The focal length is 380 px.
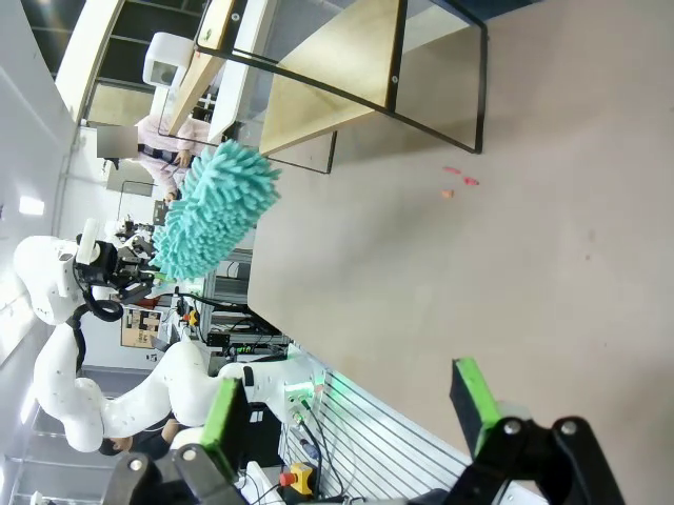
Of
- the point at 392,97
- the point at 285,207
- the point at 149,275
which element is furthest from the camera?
the point at 285,207

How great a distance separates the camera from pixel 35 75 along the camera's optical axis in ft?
7.506

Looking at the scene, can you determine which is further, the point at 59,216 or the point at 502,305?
the point at 59,216

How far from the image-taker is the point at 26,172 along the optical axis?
2730 mm

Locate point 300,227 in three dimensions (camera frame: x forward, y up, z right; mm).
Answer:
(887, 77, -87)

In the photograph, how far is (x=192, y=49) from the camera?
0.542 metres

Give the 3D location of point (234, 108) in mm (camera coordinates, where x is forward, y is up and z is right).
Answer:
(1598, 693, -472)

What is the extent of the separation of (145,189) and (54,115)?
1646mm

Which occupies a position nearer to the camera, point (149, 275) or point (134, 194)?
point (149, 275)

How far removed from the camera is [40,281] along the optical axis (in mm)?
540

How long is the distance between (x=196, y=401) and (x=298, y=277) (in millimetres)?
403

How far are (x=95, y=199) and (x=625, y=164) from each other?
5254mm

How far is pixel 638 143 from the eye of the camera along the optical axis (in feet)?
0.902

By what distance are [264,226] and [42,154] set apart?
3603mm

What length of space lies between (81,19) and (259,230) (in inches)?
184.40

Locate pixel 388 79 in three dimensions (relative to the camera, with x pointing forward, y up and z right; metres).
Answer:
(0.368, 0.191, 0.053)

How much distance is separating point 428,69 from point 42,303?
797 millimetres

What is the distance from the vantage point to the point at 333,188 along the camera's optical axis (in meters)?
0.770

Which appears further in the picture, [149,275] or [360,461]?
[360,461]

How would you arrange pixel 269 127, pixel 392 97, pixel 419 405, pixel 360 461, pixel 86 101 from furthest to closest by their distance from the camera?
pixel 86 101 > pixel 360 461 > pixel 269 127 > pixel 419 405 > pixel 392 97

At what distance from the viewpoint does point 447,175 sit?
1.661ft

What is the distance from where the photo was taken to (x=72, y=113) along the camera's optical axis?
3608 mm

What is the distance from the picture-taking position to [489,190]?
440mm
